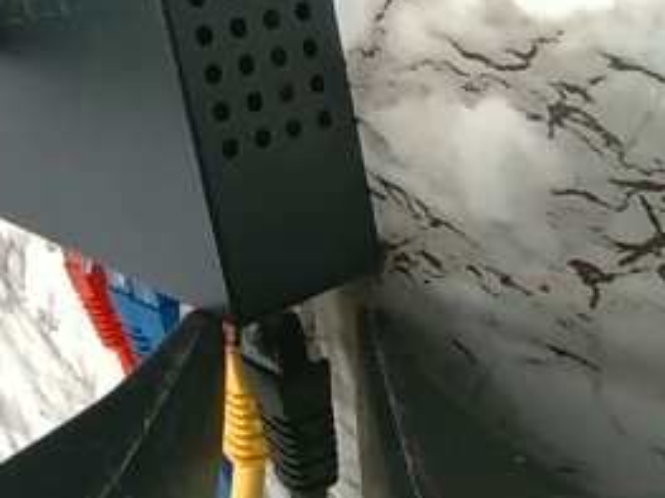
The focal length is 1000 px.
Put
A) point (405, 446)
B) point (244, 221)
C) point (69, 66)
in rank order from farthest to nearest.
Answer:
point (69, 66), point (244, 221), point (405, 446)

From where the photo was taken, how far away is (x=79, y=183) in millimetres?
170

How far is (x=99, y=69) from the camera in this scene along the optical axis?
0.14 m

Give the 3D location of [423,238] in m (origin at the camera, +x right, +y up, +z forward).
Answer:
(0.012, 0.002, 0.135)

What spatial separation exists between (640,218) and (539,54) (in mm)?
21

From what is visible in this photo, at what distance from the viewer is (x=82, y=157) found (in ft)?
0.54

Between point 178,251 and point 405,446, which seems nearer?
point 405,446

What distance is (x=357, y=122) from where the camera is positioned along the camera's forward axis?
13.9 centimetres

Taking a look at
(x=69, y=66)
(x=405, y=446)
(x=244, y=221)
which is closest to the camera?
(x=405, y=446)

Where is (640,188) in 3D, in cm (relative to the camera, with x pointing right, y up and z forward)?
(3.1, 0.6, 10.0)

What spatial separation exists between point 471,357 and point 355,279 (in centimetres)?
2.0

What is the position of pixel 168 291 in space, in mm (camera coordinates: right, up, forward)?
(-25, -6, 149)

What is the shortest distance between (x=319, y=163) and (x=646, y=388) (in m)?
0.05

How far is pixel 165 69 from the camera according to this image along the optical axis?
125mm

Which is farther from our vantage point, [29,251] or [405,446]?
[29,251]

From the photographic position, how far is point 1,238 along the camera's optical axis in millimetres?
349

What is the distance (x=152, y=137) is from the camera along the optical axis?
136 millimetres

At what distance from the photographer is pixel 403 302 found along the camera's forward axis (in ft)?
0.47

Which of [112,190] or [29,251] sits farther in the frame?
[29,251]

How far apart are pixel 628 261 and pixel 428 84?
3.4 centimetres

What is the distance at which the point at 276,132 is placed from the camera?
13.2cm

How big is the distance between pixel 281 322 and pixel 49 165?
0.203 feet
